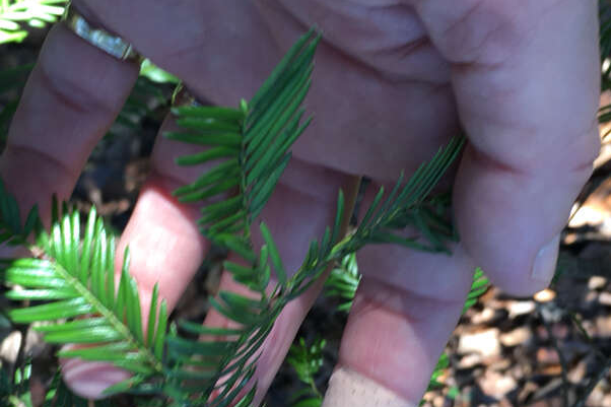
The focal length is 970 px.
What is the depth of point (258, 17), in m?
0.215
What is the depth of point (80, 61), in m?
0.221
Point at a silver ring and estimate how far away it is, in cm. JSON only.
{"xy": [99, 37], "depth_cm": 22.1}
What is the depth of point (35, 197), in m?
0.216
